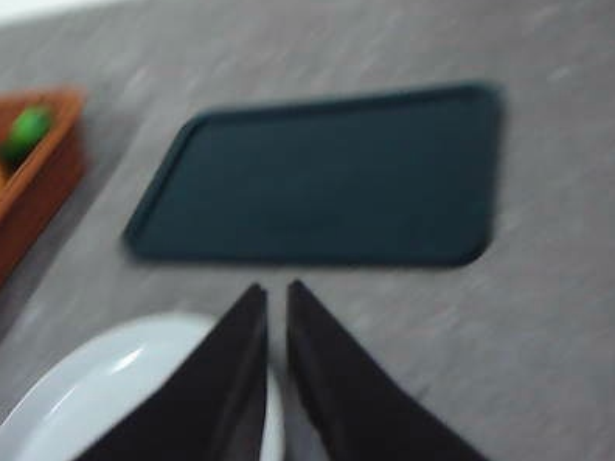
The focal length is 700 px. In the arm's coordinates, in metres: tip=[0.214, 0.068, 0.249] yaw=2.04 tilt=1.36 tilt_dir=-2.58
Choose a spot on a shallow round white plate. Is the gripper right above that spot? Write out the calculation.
Shallow round white plate: pixel (76, 421)
Spot straight below the gripper: below the image
Offset right in the image ~ -0.218 m
Offset up in the image ~ 0.162 m
Image right, in the arm's axes = (cos(yaw), sin(yaw)) = (cos(2.04), sin(2.04)) = (-0.452, 0.892)
Image up, in the arm's axes = (-sin(yaw), cos(yaw)) = (-0.892, -0.452)
Move = offset right * image right + offset up * image up = -0.218 * (-0.452, 0.892) + 0.162 * (-0.892, -0.452) = (-0.046, -0.268) m
Target = tip + move = (0.214, 0.068) + (-0.046, -0.268) = (0.168, -0.200) m
Length of the move = sqrt((-0.046)**2 + (-0.268)**2) = 0.272 m
Lined up (within 0.02 m)? 0.272 >= 0.02, so no
